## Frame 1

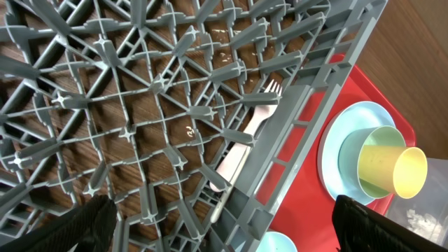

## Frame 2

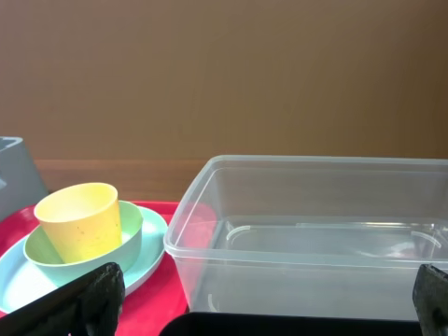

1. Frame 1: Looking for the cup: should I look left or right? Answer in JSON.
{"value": "right"}
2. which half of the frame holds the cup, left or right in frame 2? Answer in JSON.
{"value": "left"}
